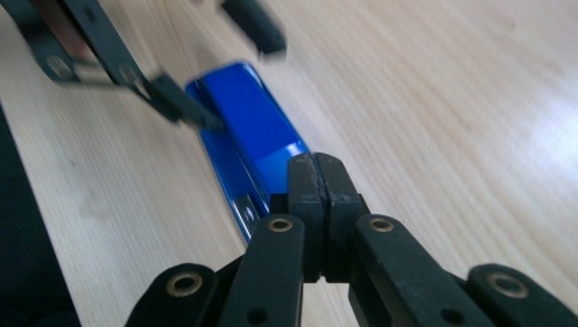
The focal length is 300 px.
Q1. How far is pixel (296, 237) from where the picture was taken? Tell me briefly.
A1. Pixel (296, 237) has a depth from the camera of 66 millimeters.

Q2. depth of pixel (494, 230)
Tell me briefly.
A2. Measured from the camera, pixel (494, 230) is 177 millimeters away.

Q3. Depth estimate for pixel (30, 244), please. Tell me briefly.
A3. In camera coordinates, pixel (30, 244) has a depth of 165 millimeters.

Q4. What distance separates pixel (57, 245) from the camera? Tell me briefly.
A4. Pixel (57, 245) has a depth from the camera of 162 millimeters.

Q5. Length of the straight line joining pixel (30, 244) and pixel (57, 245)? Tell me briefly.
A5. The vector from pixel (30, 244) to pixel (57, 245) has a length of 19 millimeters.

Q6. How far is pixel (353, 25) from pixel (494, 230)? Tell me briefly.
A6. The straight-line distance between pixel (353, 25) and pixel (494, 230) is 170 millimeters.

